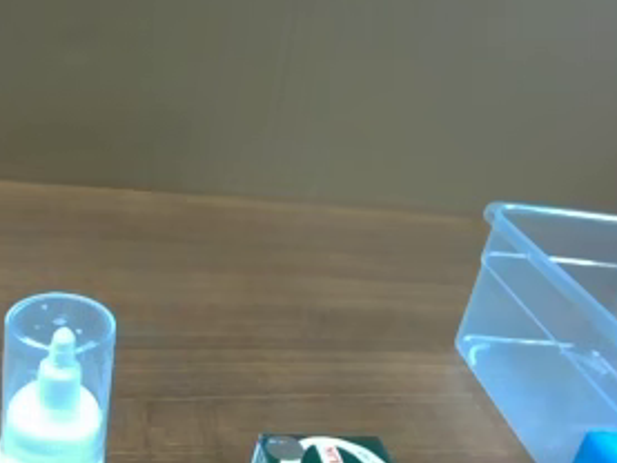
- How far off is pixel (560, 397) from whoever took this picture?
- 0.398 m
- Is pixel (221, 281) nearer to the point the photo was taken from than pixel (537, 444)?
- No
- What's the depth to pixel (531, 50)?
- 0.676 m
